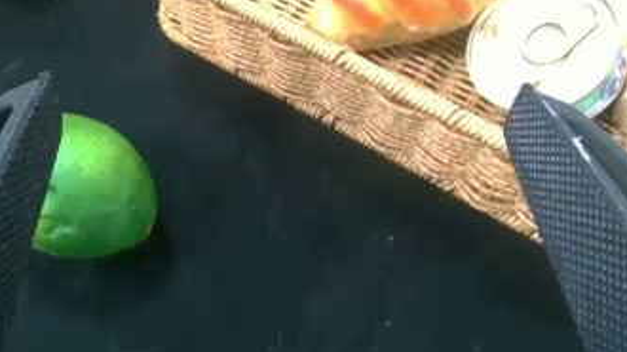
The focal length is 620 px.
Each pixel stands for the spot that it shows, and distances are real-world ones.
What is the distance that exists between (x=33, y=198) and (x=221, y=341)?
200 mm

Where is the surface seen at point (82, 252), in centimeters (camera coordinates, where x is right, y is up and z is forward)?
(-10.3, -3.4, 26.8)

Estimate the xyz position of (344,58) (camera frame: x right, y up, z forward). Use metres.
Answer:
(0.013, 0.052, 0.274)

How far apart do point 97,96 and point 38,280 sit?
0.107 metres

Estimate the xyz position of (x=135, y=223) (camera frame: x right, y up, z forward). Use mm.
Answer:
(-82, -22, 279)

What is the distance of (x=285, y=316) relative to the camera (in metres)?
0.297

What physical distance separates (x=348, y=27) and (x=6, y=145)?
0.793 feet

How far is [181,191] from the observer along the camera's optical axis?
318mm

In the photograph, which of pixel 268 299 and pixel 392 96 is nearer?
pixel 392 96

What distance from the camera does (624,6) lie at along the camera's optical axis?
0.316m

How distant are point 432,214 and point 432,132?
0.051 metres

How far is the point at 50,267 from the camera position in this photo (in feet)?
0.985

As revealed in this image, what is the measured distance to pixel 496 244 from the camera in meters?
0.314

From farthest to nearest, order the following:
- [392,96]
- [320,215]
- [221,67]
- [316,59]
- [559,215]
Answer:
[221,67]
[320,215]
[316,59]
[392,96]
[559,215]

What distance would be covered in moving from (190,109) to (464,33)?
0.521 ft

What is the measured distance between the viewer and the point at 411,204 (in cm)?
32.1

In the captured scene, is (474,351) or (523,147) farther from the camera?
(474,351)

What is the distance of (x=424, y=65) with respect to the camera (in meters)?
0.347

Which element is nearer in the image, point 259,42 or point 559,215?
point 559,215

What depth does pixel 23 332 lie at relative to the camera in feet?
0.945

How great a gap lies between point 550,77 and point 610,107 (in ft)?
0.159

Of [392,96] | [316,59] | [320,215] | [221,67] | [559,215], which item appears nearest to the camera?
[559,215]

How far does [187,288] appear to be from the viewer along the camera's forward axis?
300mm
